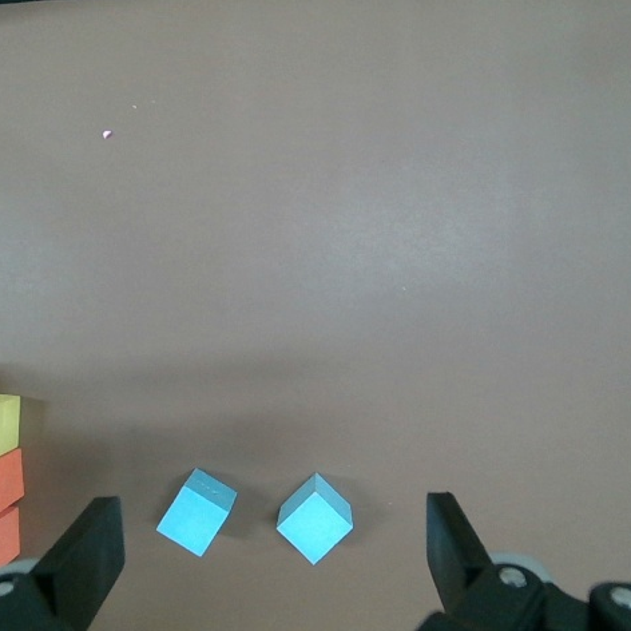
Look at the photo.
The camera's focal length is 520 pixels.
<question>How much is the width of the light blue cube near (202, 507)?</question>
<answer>57 mm</answer>
